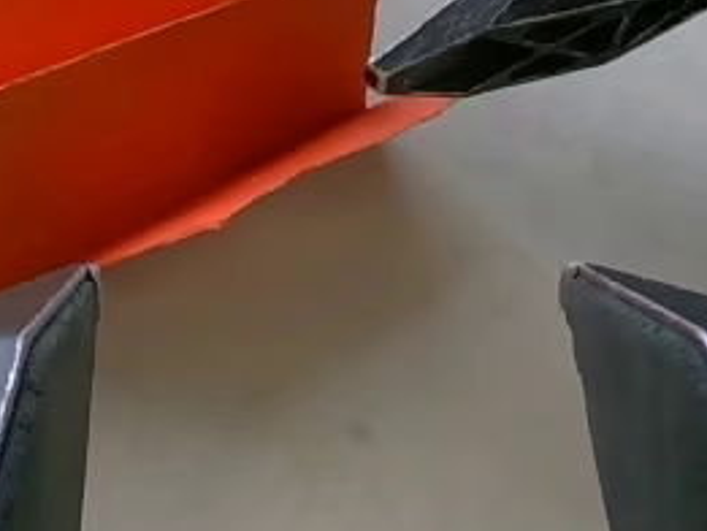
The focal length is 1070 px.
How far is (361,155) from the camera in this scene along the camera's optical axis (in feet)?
0.750

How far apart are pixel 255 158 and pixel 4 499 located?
12.9cm

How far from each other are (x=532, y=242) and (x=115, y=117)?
105 millimetres

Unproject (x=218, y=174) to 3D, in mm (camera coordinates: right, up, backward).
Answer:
(-24, 16, -183)

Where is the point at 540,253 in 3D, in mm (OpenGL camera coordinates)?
(39, 3, -230)

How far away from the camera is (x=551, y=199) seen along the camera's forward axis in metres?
0.241

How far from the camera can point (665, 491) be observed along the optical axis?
83 mm

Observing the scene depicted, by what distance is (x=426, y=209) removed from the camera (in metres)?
0.226

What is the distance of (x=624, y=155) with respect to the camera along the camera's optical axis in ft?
0.851

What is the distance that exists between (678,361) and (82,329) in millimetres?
47

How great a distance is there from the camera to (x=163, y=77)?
15.8 centimetres

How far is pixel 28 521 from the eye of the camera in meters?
0.068

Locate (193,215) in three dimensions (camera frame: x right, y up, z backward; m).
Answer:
(-0.028, 0.009, -0.181)

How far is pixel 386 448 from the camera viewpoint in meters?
0.186

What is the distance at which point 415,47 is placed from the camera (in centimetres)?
15.6
